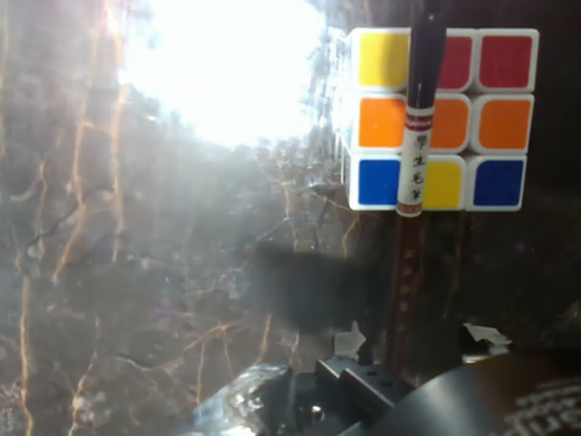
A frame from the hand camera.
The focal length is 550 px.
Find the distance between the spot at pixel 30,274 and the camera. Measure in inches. 9.6
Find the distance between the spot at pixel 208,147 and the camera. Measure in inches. 8.9
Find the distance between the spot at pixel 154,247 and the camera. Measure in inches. 9.3
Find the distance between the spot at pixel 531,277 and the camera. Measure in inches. 9.3
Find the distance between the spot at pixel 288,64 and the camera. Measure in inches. 8.5
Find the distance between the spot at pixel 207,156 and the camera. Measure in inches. 8.9
